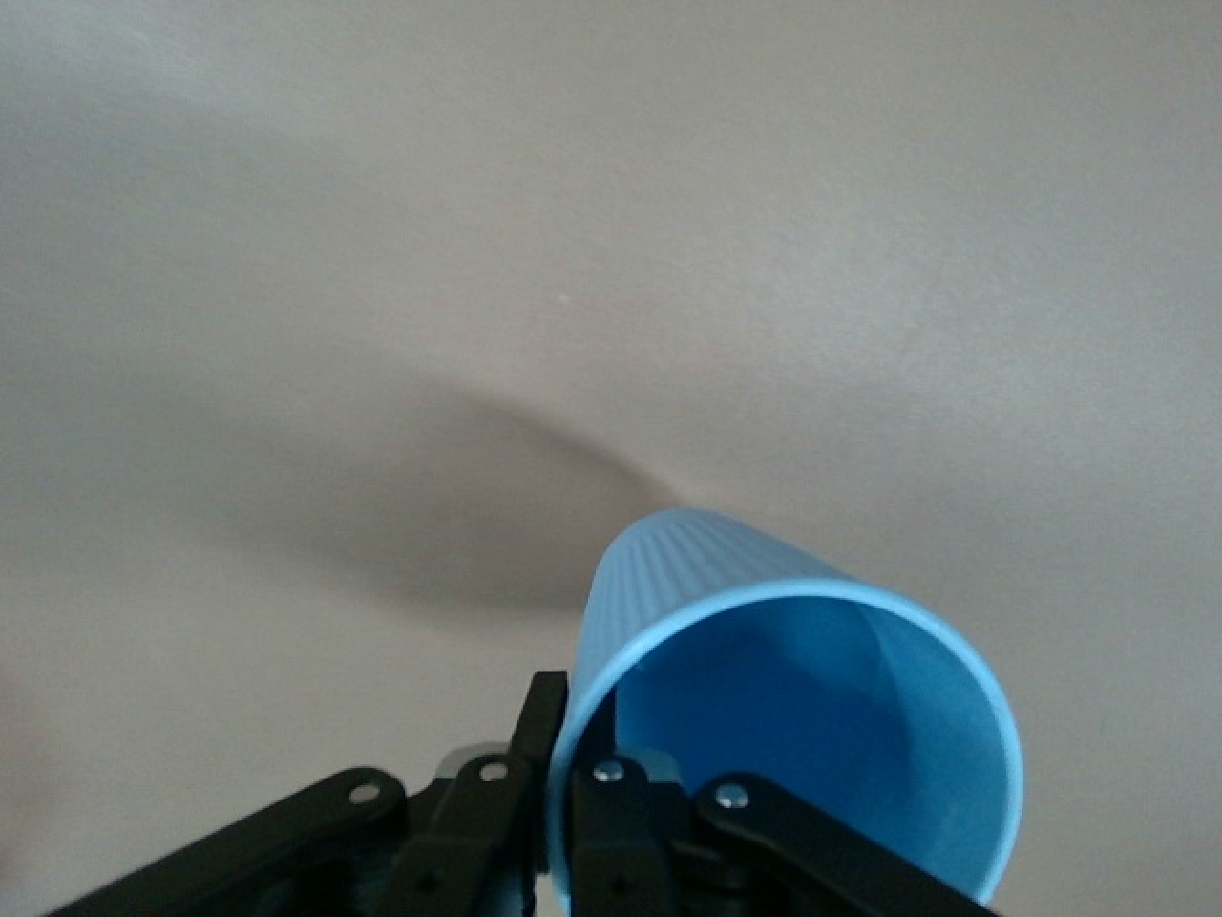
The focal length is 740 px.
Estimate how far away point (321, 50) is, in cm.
20.1
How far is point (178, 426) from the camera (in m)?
0.23
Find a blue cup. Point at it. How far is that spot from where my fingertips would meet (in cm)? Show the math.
Where the fingertips would meet: at (570, 746), depth ≈ 16.4 cm
Blue cup: at (745, 658), depth ≈ 23.4 cm
Forward = object depth − fingertip depth = 23.4 − 16.4 = 7.0 cm
Right of the fingertips ≈ 5.1 cm
Down from the fingertips ≈ -0.2 cm
Total distance = √(forward² + right² + down²) = √(7.0² + 5.1² + (-0.2)²) = 8.7 cm
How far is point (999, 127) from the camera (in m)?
0.23
